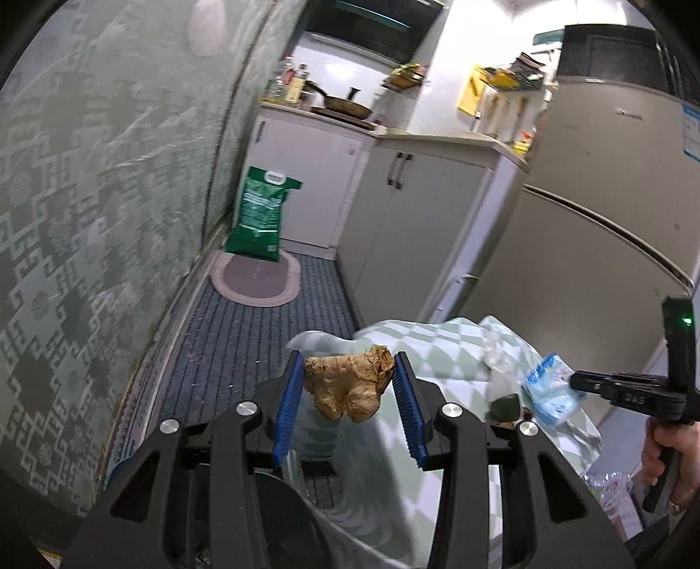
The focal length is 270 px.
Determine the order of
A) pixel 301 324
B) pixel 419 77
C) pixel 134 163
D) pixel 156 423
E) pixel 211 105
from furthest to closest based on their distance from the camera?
pixel 419 77
pixel 301 324
pixel 211 105
pixel 156 423
pixel 134 163

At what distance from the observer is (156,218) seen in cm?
40.7

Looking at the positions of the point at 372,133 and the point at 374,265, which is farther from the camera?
the point at 372,133

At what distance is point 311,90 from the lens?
1140 mm

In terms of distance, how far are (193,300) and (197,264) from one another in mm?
129

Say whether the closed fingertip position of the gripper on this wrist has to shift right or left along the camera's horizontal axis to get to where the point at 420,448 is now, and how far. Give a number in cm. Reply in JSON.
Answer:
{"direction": "right", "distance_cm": 2.1}

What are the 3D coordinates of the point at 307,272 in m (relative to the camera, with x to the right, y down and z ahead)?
(-0.189, -0.085, 1.276)

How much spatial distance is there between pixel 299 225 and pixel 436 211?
0.86 meters

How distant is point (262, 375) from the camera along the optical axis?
26.93 inches

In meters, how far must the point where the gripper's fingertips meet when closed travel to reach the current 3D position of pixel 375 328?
0.15

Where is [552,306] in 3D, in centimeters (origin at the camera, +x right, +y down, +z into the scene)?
(34.6, 2.7, 35.5)

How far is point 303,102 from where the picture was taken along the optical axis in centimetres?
112.1

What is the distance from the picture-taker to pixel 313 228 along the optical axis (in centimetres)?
137.0

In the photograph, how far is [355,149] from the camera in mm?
1177

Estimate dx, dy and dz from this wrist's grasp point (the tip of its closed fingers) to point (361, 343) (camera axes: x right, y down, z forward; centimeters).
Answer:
(1.2, 0.8, 8.6)

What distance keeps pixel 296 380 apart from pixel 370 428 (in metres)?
0.08

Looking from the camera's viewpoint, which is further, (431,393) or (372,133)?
(372,133)

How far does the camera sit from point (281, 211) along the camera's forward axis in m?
1.20

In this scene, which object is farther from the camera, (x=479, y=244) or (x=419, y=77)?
(x=419, y=77)

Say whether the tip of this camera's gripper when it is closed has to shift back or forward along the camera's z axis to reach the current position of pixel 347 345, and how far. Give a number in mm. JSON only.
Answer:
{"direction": "forward", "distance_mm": 84}

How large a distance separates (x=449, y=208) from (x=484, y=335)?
38.5 cm

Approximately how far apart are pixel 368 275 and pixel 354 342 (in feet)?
2.57

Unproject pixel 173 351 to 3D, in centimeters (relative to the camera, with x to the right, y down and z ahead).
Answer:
(-45.3, 15.9, 58.3)

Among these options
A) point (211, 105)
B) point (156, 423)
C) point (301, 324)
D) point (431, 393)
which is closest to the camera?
point (431, 393)

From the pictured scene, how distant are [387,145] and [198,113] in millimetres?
817

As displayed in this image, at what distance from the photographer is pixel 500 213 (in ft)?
1.68

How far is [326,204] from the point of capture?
1308 mm
